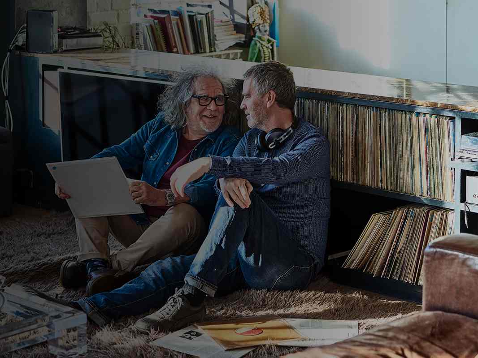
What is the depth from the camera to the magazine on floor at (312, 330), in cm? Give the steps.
Edge pixels: (275, 344), (358, 322)
Physical span parallel to the image plane ~ 27.7 cm
Span in the image = sqrt((358 - 275)**2 + (344 - 322)**2) = 86 px
Focal length ~ 930 px
Distance from the camera = focal length * physical span / span in the image = 930 * 27.7 / 86 = 299.5 cm
